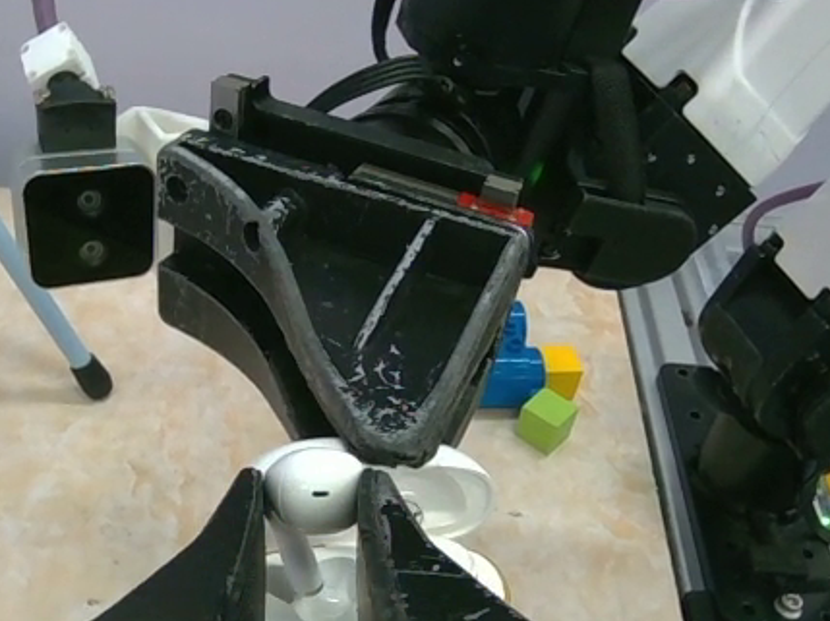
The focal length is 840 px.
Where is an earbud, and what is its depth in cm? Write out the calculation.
Location: (310, 482)
Opposite edges: (307, 533), (317, 448)
Apparent span = √((317 - 307)² + (533 - 448)²) = 86 px
Physical span ≈ 1.5 cm
Depth = focal length · physical span / apparent span = 840 · 1.5 / 86 = 14.7 cm
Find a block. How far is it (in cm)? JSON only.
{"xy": [550, 409], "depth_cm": 50.4}
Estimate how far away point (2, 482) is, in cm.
48.0
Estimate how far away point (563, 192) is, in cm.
29.1
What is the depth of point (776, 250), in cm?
39.7
